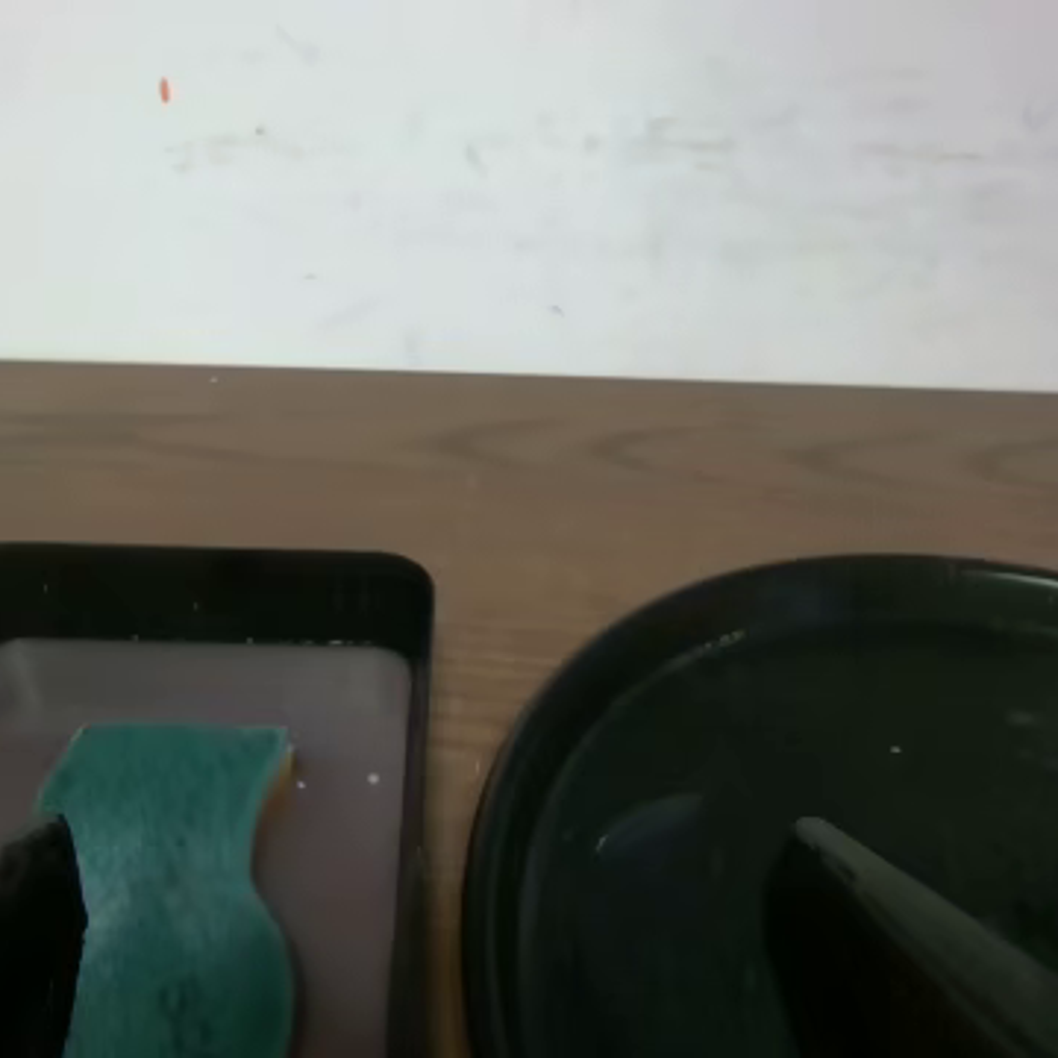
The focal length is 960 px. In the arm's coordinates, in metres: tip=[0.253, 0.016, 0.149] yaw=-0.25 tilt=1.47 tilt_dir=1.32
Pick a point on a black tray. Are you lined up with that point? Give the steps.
Black tray: pixel (4, 592)
Where the gripper would land if lowered straight down: below the picture
Error right in the picture ≈ -0.161 m
Error up in the picture ≈ 0.233 m
Picture right, in the arm's axes = (cos(yaw), sin(yaw)) = (cos(-0.25), sin(-0.25)) = (0.969, -0.247)
Picture up, in the arm's axes = (-sin(yaw), cos(yaw)) = (0.247, 0.969)
Move = error right × picture right + error up × picture up = -0.161 × (0.969, -0.247) + 0.233 × (0.247, 0.969) = (-0.098, 0.266) m
Goal = tip + move = (0.253, 0.016) + (-0.098, 0.266) = (0.155, 0.282) m
Distance to move = √((-0.098)² + 0.266²) = 0.283 m
Lined up (within 0.02 m)? 0.283 ≥ 0.02, so no
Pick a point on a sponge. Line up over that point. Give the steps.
Sponge: pixel (157, 792)
Where the gripper would land if lowered straight down: below the picture
Error right in the picture ≈ -0.076 m
Error up in the picture ≈ 0.130 m
Picture right, in the arm's axes = (cos(yaw), sin(yaw)) = (cos(-0.25), sin(-0.25)) = (0.969, -0.247)
Picture up, in the arm's axes = (-sin(yaw), cos(yaw)) = (0.247, 0.969)
Move = error right × picture right + error up × picture up = -0.076 × (0.969, -0.247) + 0.130 × (0.247, 0.969) = (-0.042, 0.145) m
Goal = tip + move = (0.253, 0.016) + (-0.042, 0.145) = (0.211, 0.161) m
Distance to move = √((-0.042)² + 0.145²) = 0.151 m
Lined up to begin with (within 0.02 m)? 0.151 ≥ 0.02, so no
